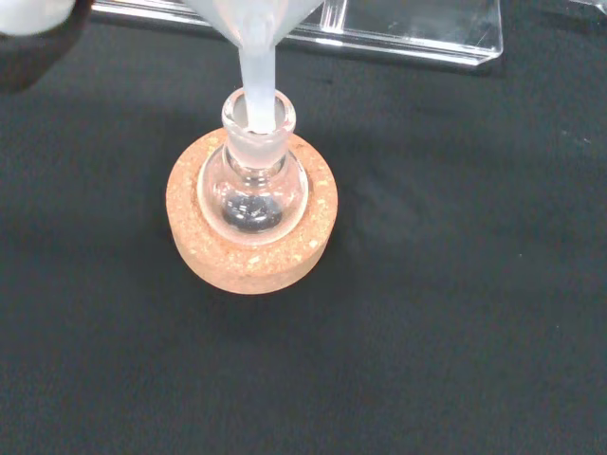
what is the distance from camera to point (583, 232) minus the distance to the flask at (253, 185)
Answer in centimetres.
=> My estimate is 7.1 cm.
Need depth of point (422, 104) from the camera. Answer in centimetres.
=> The camera is 33.3 cm from point (422, 104).
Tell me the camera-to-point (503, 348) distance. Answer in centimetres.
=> Depth: 27.9 cm.
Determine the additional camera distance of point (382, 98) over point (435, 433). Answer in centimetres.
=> Looks like 7.2 cm.
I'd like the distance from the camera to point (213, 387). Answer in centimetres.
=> Somewhere near 25.7 cm.
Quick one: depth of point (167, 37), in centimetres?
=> Maybe 33.1 cm.
